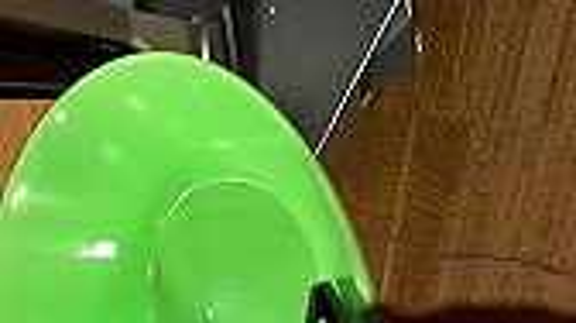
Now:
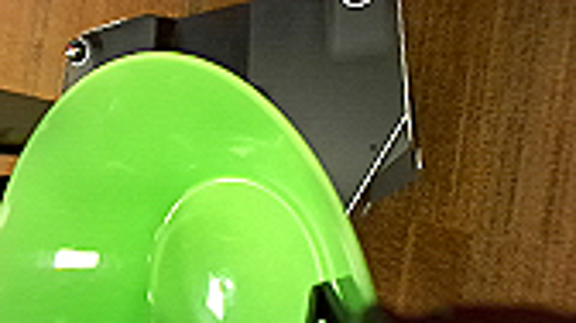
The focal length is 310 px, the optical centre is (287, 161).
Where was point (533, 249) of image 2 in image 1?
[532, 130]
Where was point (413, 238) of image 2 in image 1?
[413, 132]
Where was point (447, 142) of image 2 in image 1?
[450, 28]
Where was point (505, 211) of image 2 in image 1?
[507, 95]
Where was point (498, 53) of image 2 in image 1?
out of view
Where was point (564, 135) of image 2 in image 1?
out of view
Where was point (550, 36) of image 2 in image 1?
out of view
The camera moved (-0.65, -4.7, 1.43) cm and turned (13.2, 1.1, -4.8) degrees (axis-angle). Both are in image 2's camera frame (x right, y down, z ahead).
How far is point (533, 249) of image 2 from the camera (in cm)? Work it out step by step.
Match in image 1: (532, 130)
Lens distortion: small
Corrected for the turn = (532, 130) rotated by (-13.2, -1.1, 4.8) degrees = (524, 222)
Parallax in y = 222 - 249 = -27 px
Pixels from centre = 222 - 161 = 61 px
Depth = (focal length * move down - pixels from centre * move ahead) / parallax = (310 * (-4.7) - 61 * 1.43) / (-27) = (-1457 - 87.23) / (-27) = -1544.23 / (-27) = 57.2 cm
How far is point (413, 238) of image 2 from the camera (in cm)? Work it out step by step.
Match in image 1: (413, 132)
Lens distortion: small
Corrected for the turn = (413, 132) rotated by (-13.2, -1.1, 4.8) degrees = (406, 214)
Parallax in y = 214 - 238 = -24 px
Pixels from centre = 214 - 161 = 53 px
Depth = (focal length * move down - pixels from centre * move ahead) / parallax = (310 * (-4.7) - 53 * 1.43) / (-24) = (-1457 - 75.79) / (-24) = -1532.79 / (-24) = 63.9 cm
